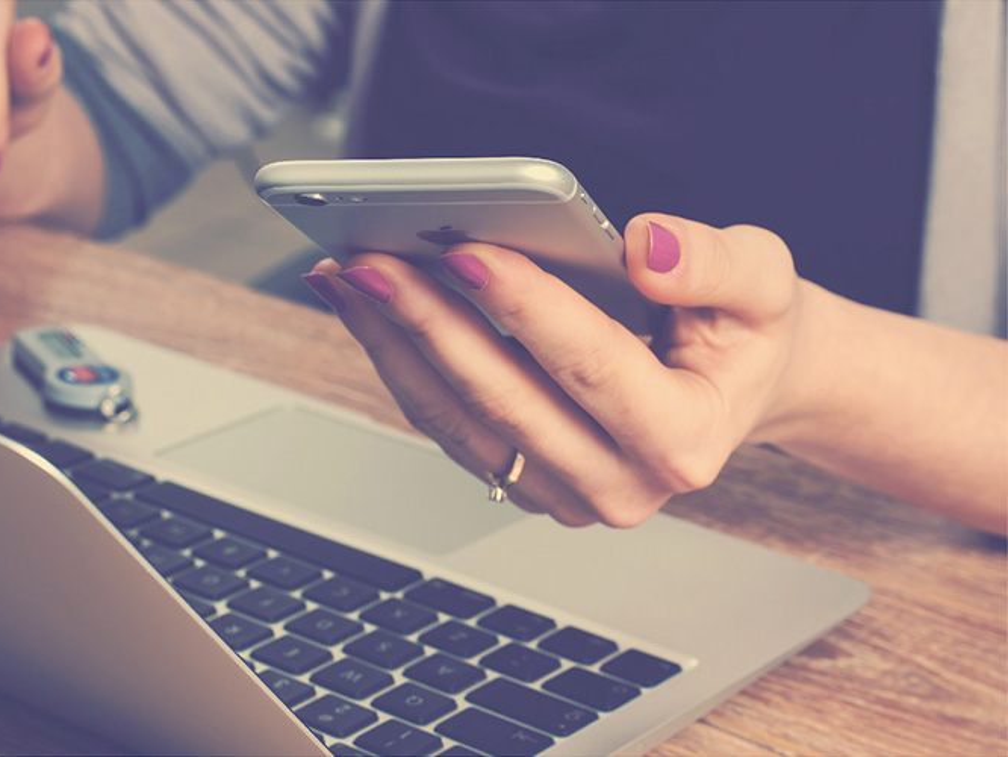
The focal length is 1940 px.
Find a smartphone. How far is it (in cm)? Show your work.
Position in the image: (460, 215)
Endpoints: (258, 176), (624, 249)
Size in the image = sqrt((624 - 258)^2 + (249 - 176)^2) = 373 px
Physical size ≈ 7.6 cm
Distance = focal length * physical size / size in the image = 1940 * 7.6 / 373 = 39.5 cm
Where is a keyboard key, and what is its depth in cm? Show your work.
Position in the image: (282, 536)
Endpoints: (143, 491), (415, 582)
Size in the image = sqrt((415 - 143)^2 + (582 - 491)^2) = 287 px
Physical size ≈ 7.0 cm
Distance = focal length * physical size / size in the image = 1940 * 7.0 / 287 = 47.3 cm
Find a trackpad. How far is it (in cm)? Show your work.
Position in the image: (348, 477)
Endpoints: (164, 450), (521, 517)
Size in the image = sqrt((521 - 164)^2 + (517 - 450)^2) = 363 px
Physical size ≈ 9.9 cm
Distance = focal length * physical size / size in the image = 1940 * 9.9 / 363 = 52.9 cm
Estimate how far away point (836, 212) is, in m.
0.717
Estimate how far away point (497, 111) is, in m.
0.786
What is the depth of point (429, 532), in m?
0.499
